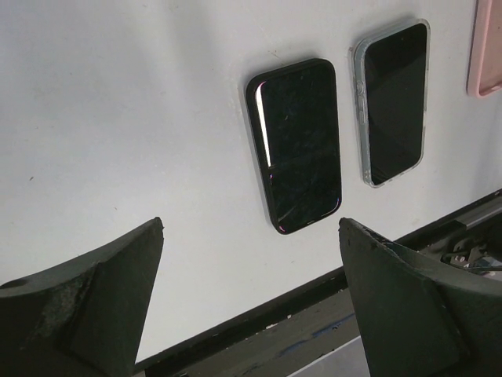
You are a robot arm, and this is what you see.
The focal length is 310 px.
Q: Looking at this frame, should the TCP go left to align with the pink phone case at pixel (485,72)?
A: no
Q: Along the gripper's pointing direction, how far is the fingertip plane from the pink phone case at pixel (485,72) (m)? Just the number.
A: 0.225
